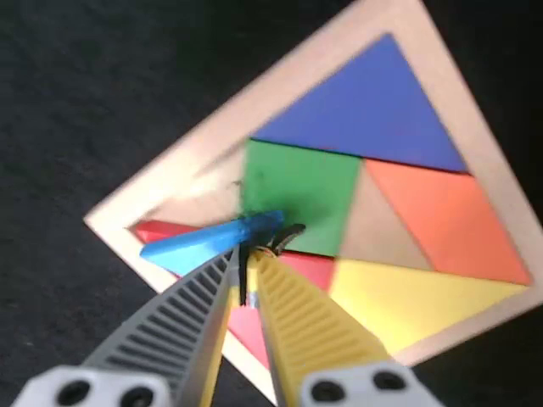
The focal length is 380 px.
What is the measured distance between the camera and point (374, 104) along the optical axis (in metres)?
0.108

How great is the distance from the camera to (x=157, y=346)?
8.3 centimetres

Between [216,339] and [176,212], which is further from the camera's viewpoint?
[176,212]

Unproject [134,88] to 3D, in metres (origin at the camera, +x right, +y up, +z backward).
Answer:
(-0.038, 0.033, -0.115)

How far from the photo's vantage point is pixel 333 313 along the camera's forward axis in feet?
0.309

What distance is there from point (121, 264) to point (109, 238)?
0.017 metres

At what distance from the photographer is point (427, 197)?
11.9cm

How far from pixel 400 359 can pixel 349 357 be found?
8.2cm

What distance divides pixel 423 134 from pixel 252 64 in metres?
0.053

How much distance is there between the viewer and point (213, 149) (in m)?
0.115

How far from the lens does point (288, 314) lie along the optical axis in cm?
9.6

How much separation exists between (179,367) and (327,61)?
3.22 inches

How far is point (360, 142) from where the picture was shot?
113mm

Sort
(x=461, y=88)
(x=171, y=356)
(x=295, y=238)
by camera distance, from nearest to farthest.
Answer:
(x=171, y=356)
(x=461, y=88)
(x=295, y=238)

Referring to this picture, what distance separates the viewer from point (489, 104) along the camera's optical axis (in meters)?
0.110

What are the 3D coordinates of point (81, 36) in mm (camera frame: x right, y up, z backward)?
(-51, 46, -110)
